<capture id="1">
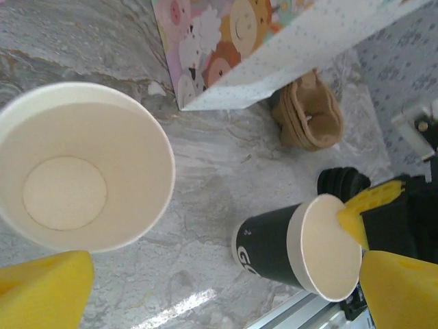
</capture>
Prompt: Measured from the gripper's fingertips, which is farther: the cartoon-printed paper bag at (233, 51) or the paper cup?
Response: The cartoon-printed paper bag

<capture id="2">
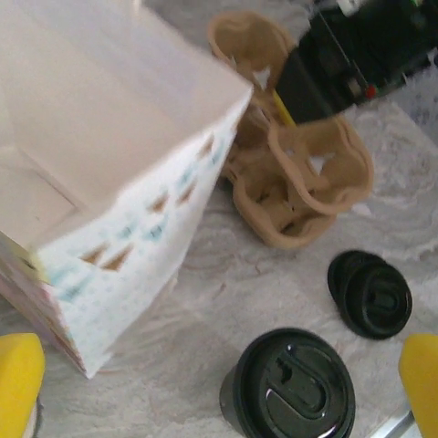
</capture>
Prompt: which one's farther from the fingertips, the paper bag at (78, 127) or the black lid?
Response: The paper bag

